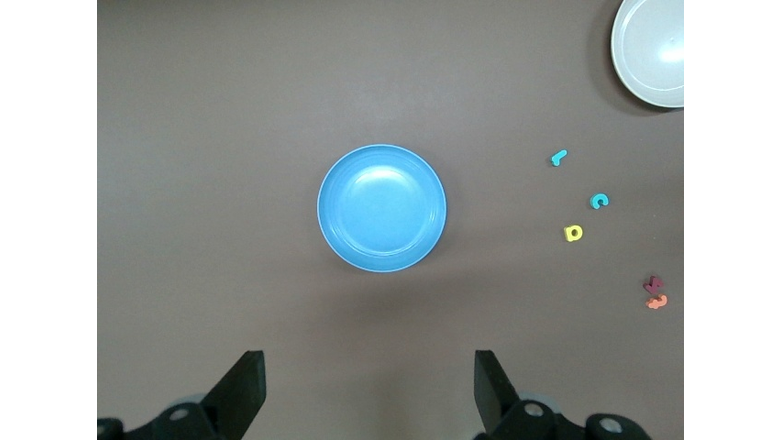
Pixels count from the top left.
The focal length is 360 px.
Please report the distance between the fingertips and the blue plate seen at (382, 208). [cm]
40 centimeters
